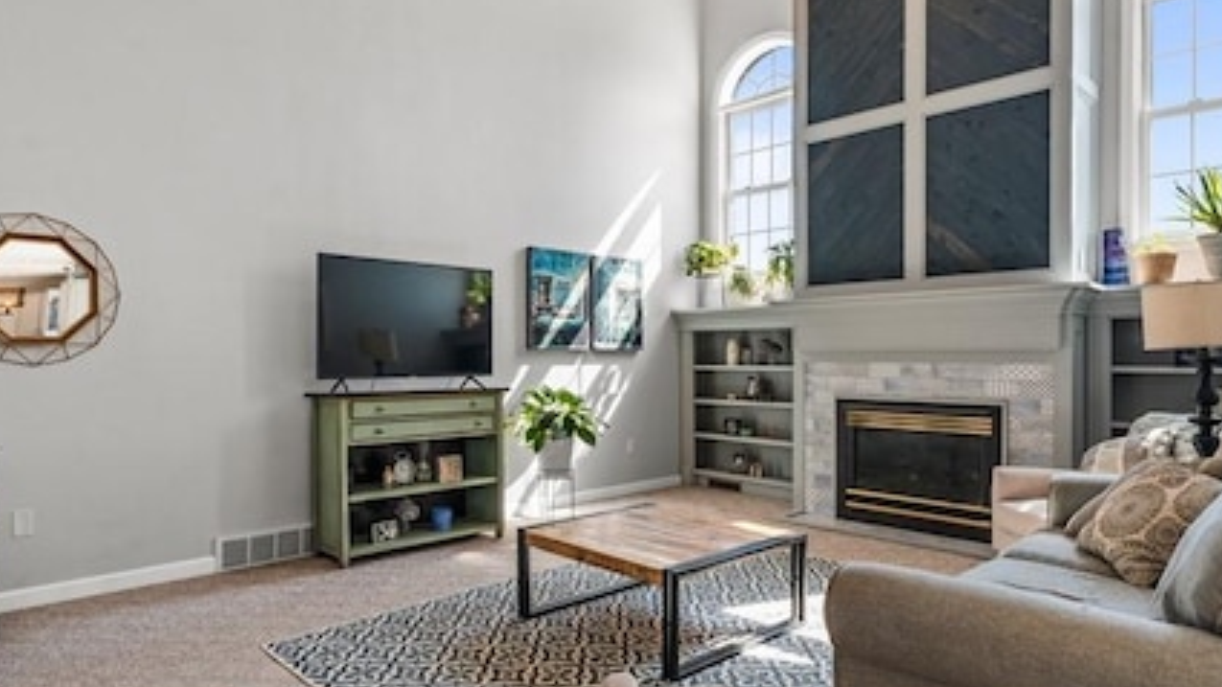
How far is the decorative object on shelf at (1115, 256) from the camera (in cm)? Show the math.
Edge pixels: (1113, 227), (1116, 286)
Physical size ~ 33.7 cm
Size in pixels = sqrt((1116 - 1113)**2 + (286 - 227)**2) = 59 px
Focal length ~ 790 px
Depth = focal length * physical size / size in pixels = 790 * 33.7 / 59 = 451.2 cm
